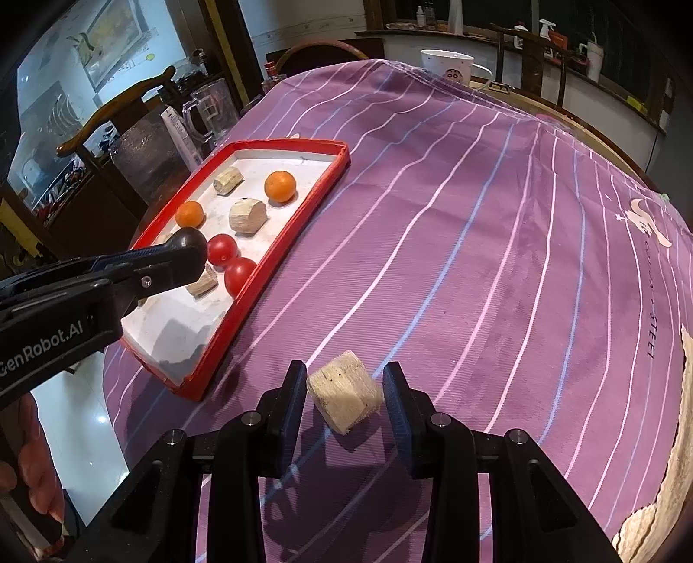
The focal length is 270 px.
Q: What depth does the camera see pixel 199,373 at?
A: ~16.4 cm
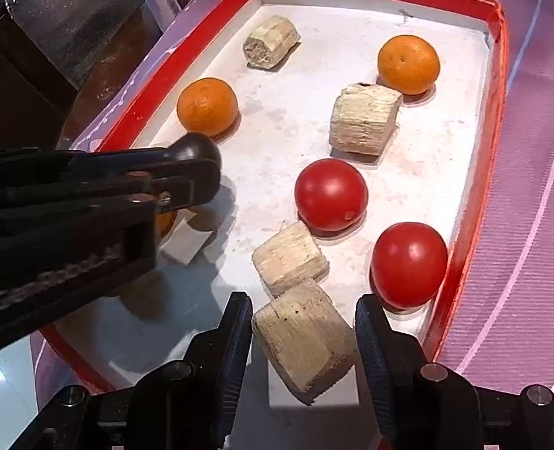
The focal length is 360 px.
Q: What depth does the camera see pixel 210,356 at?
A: ~8.4 cm
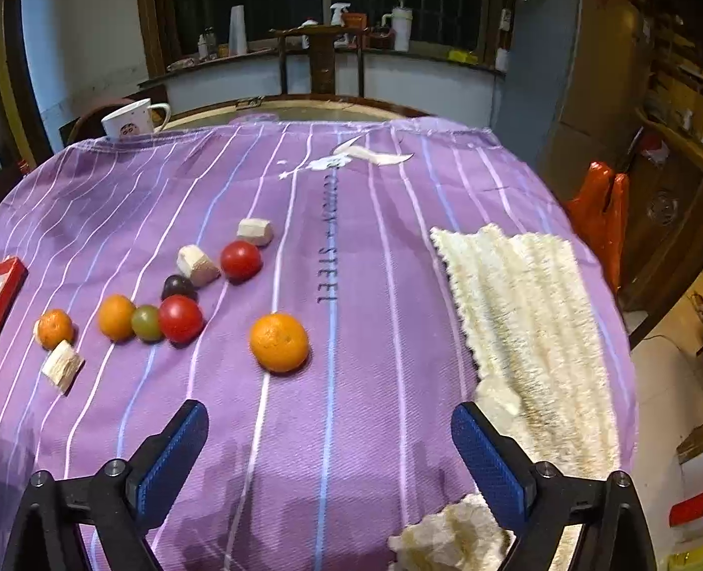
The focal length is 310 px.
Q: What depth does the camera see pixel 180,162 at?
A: ~38.1 cm
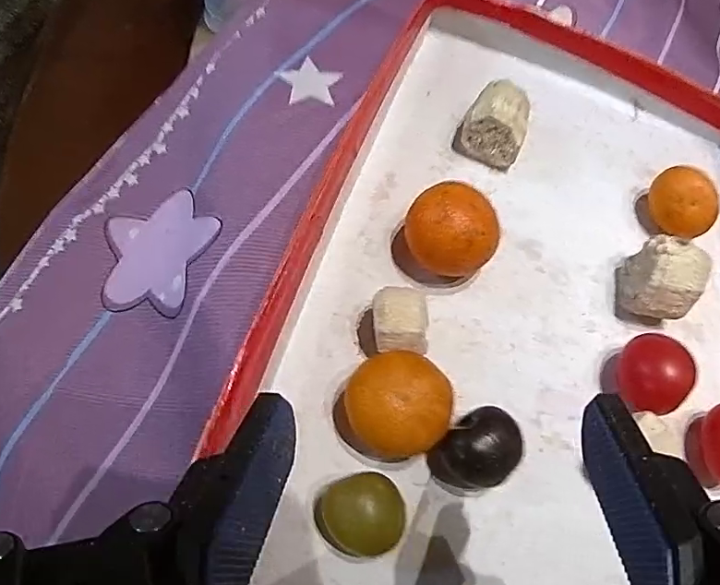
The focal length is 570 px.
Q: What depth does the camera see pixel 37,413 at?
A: ~20.9 cm
